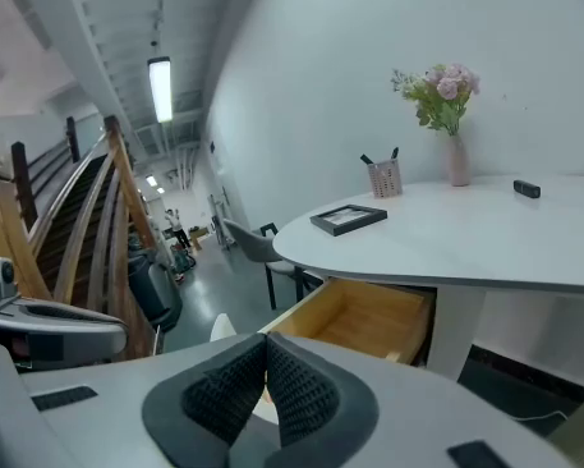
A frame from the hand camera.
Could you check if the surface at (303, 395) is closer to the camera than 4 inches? yep
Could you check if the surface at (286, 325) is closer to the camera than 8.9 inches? nope
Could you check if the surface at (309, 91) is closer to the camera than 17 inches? nope
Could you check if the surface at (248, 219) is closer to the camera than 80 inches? nope
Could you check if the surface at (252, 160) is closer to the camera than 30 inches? nope
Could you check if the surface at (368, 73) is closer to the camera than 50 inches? yep
